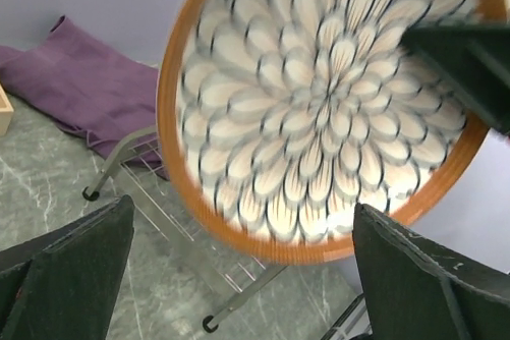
Is the closest approach of the TCP's axis to the cream divided plate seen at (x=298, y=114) within 2 centimeters? True or false?

False

how far ahead along the gripper direction is the cream divided plate

9 centimeters

